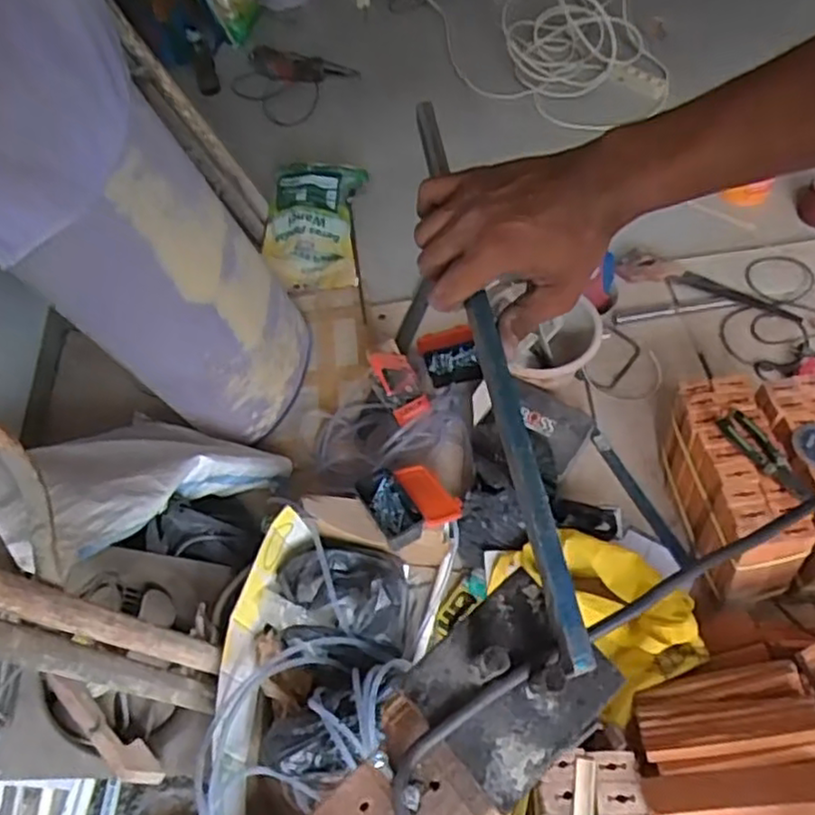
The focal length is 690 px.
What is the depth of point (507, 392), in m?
0.396
